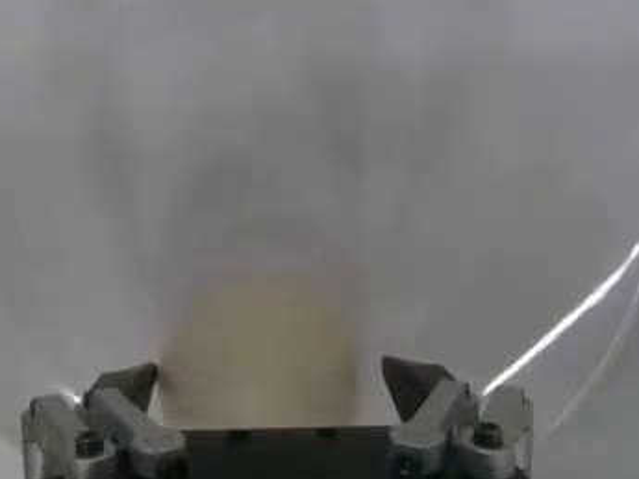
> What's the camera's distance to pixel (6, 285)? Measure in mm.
Maybe 234 mm.
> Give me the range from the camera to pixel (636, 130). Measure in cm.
Roughly 27.0 cm.
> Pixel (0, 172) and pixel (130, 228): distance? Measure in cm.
roughly 5.6 cm
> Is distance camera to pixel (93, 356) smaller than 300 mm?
Yep.
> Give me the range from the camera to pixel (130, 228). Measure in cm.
Depth: 24.6 cm.
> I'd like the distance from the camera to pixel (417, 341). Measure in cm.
26.4 cm.
